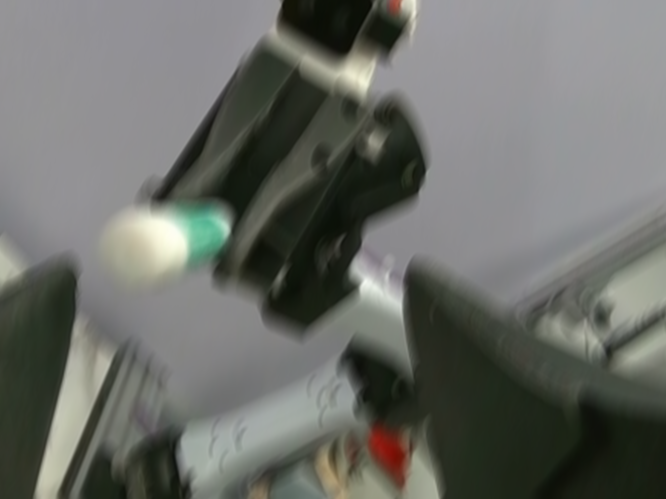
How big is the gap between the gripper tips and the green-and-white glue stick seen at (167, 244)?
20 millimetres.

